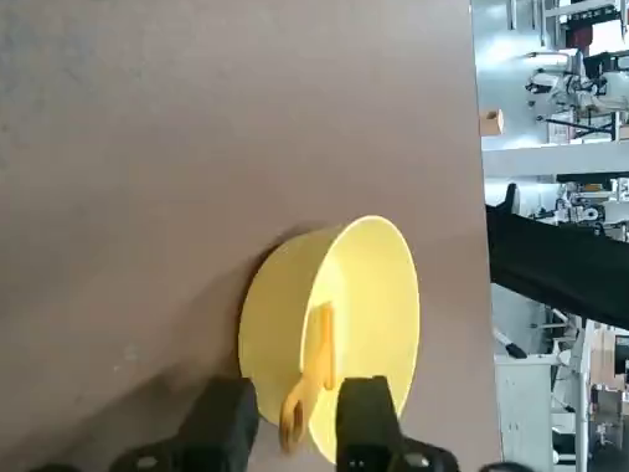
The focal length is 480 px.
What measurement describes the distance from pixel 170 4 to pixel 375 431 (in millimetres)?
169

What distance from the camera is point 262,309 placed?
0.205 meters

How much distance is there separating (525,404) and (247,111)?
2.438 metres

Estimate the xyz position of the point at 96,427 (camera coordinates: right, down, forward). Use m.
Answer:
(-0.073, 0.064, 0.161)

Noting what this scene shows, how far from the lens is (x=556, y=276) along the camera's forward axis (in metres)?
0.828

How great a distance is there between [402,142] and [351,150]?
79 mm

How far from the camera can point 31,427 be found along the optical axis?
5.67 inches

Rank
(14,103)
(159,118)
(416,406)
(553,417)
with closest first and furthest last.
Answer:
(14,103) → (159,118) → (416,406) → (553,417)

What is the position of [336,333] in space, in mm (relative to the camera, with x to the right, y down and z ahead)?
(13, 57, 279)

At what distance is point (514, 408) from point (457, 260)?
2.159 m

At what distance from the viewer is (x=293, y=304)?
0.191 meters

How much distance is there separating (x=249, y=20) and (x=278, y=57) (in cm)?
2.3

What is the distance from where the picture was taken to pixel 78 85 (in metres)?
0.157

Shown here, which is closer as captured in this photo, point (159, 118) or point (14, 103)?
point (14, 103)

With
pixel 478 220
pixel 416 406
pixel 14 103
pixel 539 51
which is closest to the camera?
pixel 14 103

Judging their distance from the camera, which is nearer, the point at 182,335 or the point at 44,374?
the point at 44,374

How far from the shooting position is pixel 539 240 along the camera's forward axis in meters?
0.836

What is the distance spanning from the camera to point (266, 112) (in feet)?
0.762

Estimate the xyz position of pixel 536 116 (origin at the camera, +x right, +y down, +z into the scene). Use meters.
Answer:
(2.073, -1.118, 4.415)

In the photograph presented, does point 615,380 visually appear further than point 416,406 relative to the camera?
Yes

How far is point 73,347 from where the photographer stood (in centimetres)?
15.5

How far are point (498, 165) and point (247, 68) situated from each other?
6.476 ft

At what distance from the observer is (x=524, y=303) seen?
13.094 ft
